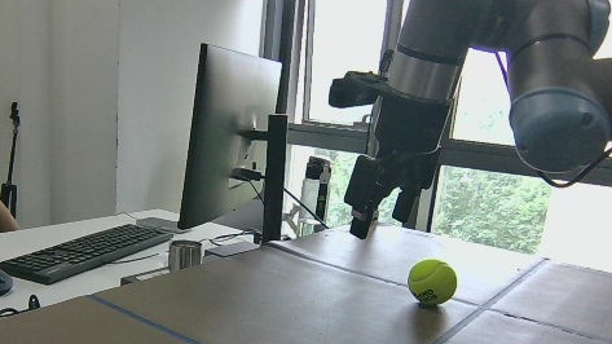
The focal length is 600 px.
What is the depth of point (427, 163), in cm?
67.7
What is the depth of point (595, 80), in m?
0.531
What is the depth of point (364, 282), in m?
0.948
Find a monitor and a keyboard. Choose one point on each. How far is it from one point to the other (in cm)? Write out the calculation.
Monitor: at (237, 83), depth ≈ 113.6 cm
Keyboard: at (45, 267), depth ≈ 117.3 cm
Gap across the image ≈ 51.0 cm
Depth gap = 117.3 - 113.6 = 3.7 cm
Straight-line distance = √(gap across the image² + depth gap²) = √(51.0² + 3.7²) = 51.1 cm
